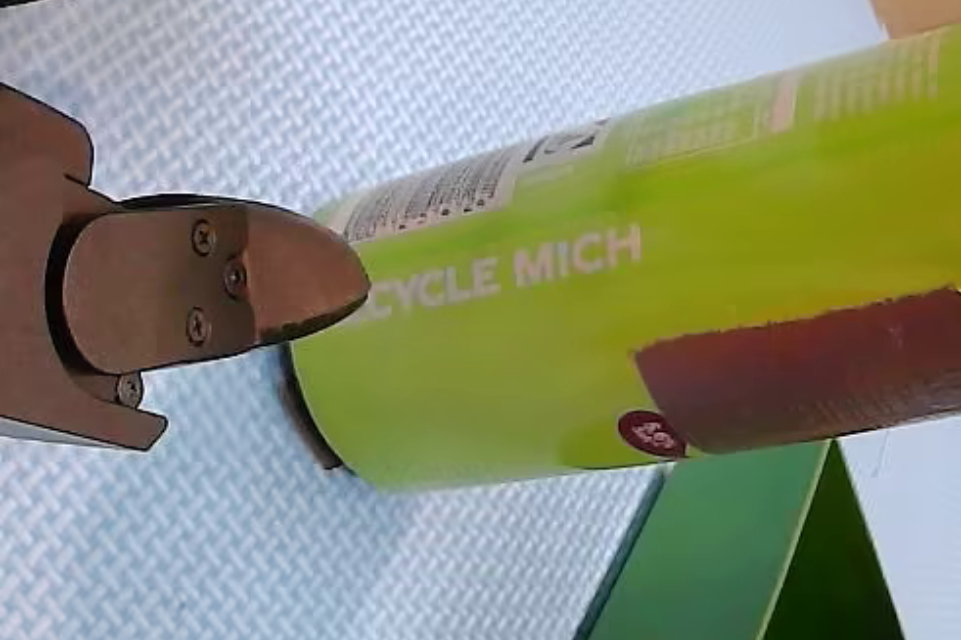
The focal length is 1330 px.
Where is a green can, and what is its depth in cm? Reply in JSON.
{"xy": [783, 241], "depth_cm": 17.4}
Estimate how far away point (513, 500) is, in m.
0.28
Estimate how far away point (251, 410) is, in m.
0.22
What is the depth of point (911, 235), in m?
0.17
